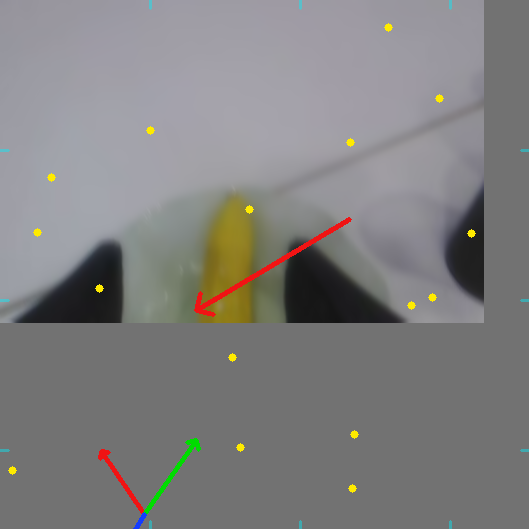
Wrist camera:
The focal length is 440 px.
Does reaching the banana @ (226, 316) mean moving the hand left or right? right
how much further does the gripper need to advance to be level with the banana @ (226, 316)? around 157 mm
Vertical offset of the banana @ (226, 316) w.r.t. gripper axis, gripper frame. down: 150 mm
